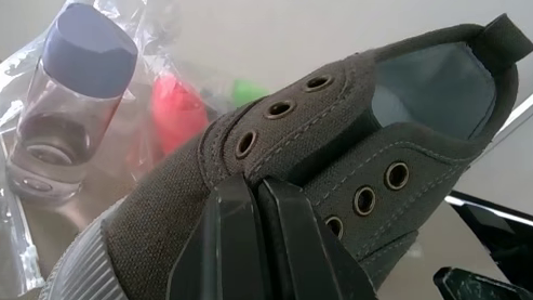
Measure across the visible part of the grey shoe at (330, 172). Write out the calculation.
True size ≈ 6.2 cm
Edge pixels: (288, 87), (383, 278)
Size in the image = √((383 - 288)² + (278 - 87)²) = 213 px
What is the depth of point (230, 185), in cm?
9.5
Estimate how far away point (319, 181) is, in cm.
10.6
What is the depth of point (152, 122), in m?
0.364
